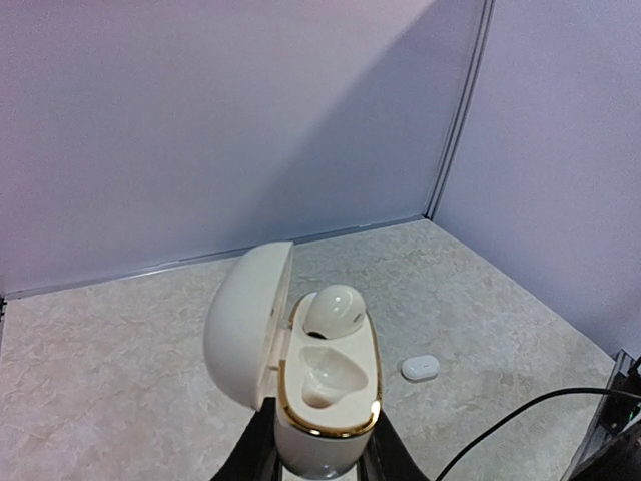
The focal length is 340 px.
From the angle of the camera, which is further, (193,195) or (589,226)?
(589,226)

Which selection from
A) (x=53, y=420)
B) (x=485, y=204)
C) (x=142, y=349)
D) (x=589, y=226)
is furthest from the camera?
(x=485, y=204)

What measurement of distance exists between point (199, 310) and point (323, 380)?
20.78 inches

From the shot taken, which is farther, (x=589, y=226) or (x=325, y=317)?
(x=589, y=226)

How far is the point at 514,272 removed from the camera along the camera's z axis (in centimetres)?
86.3

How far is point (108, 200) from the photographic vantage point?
51.8 cm

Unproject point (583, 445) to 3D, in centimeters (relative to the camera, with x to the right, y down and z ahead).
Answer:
(45.5, 35.9, 38.3)

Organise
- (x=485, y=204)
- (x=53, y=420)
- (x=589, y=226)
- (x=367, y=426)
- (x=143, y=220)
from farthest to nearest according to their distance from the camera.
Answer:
(x=485, y=204), (x=589, y=226), (x=143, y=220), (x=53, y=420), (x=367, y=426)

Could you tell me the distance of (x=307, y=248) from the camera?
772 millimetres

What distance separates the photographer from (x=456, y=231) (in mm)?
1023

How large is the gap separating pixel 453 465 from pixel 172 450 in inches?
14.43

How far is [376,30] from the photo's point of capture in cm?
63.4

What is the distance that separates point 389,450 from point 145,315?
1.791ft

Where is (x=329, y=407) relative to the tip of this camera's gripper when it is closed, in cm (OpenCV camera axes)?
(0.2, -1.8, -2.9)

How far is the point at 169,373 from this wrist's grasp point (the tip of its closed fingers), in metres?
0.422

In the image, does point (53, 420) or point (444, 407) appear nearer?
point (53, 420)

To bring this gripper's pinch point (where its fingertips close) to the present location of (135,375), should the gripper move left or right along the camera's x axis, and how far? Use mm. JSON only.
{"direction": "left", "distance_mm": 259}

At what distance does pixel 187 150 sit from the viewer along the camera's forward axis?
562 mm

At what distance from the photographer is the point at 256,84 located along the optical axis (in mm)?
568

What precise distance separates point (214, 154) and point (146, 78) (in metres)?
0.191

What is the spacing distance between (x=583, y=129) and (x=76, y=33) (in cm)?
103.9

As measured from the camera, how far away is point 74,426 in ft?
1.031

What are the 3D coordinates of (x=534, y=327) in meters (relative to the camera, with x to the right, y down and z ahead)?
(0.490, 0.207, 0.648)

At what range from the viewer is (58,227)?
481 mm

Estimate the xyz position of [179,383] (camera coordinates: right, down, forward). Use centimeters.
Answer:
(-19.3, 20.6, 42.1)

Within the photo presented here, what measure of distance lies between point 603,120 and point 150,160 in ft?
3.197

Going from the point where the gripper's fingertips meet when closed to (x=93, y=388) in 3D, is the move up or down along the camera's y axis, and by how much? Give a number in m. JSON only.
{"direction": "down", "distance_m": 0.159}
